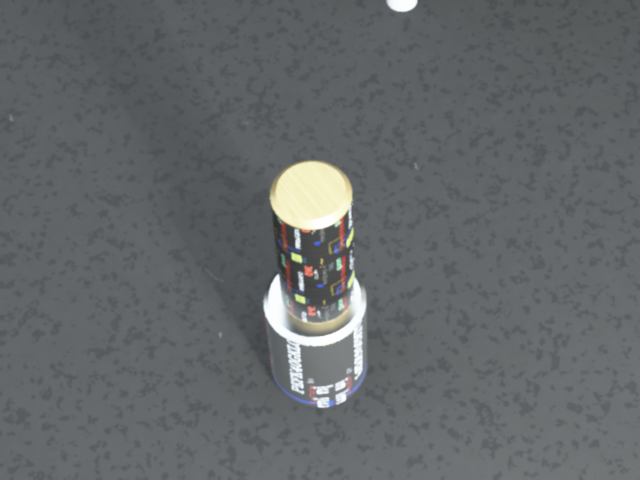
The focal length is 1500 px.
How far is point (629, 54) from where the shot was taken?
132.7 centimetres

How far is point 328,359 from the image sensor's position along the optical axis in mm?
1086

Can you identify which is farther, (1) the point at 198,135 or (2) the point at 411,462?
(1) the point at 198,135

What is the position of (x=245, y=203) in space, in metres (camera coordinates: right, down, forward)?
(-0.062, -0.030, 1.257)

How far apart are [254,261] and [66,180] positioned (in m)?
0.182

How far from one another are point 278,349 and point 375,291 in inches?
5.52

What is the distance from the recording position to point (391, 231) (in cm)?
123.8

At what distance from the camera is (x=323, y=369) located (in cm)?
109.7

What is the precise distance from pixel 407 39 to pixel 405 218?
0.190 m

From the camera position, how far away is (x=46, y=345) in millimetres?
1192

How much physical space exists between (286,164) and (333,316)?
0.248 m

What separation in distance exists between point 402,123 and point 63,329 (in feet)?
1.110

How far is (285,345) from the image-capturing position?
1.080m

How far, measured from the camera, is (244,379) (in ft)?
3.841

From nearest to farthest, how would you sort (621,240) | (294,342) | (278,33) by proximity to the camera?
(294,342) < (621,240) < (278,33)

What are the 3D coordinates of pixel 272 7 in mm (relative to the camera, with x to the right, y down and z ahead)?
(-43, -211, 1368)

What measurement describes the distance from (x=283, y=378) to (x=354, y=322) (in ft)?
0.306

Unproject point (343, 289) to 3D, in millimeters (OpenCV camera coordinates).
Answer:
(16, 34, 1040)

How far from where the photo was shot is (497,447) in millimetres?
1134

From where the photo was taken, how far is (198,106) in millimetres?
1312

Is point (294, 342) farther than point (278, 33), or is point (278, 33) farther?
point (278, 33)

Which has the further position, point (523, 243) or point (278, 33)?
point (278, 33)

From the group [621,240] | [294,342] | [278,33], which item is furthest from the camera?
[278,33]
